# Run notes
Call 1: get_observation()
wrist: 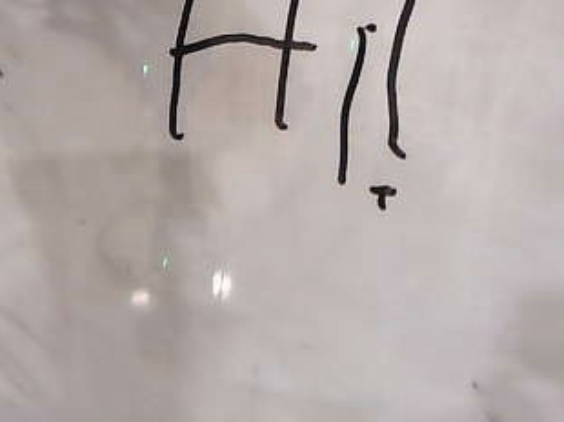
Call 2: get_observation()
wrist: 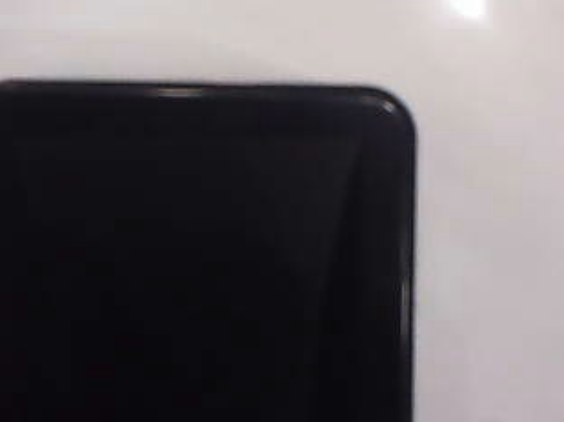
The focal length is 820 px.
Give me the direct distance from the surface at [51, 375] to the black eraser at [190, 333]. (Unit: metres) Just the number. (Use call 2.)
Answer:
0.016
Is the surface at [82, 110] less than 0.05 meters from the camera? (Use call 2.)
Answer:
Nope
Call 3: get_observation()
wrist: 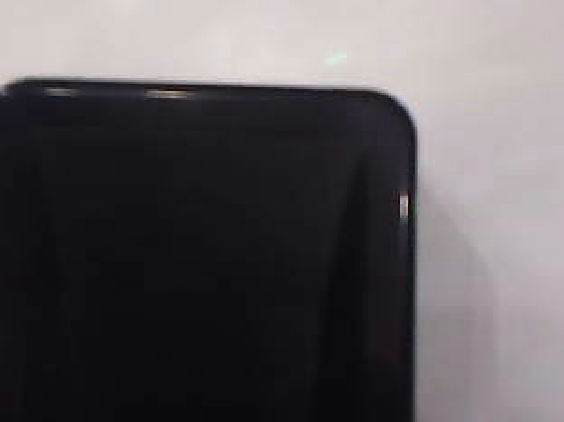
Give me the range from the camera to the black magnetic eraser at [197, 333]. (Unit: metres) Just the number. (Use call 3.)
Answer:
0.097
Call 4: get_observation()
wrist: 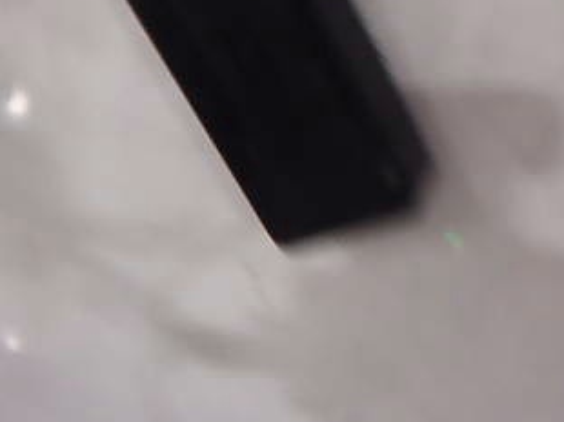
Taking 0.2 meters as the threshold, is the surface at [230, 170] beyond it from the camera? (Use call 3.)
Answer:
Nope
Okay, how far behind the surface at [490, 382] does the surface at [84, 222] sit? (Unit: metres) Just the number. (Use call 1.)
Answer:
0.058
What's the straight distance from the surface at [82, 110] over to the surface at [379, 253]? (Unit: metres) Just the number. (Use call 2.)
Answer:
0.039
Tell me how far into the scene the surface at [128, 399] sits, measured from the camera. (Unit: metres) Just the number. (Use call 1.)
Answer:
0.373
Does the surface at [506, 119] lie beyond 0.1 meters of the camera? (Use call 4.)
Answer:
Yep
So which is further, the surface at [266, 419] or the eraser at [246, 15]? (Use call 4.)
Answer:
surface at [266, 419]
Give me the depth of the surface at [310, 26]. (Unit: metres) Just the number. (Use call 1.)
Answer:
0.272
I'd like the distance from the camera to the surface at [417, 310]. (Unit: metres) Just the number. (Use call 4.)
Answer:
0.274
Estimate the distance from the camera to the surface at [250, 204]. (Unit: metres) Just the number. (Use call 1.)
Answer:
0.306
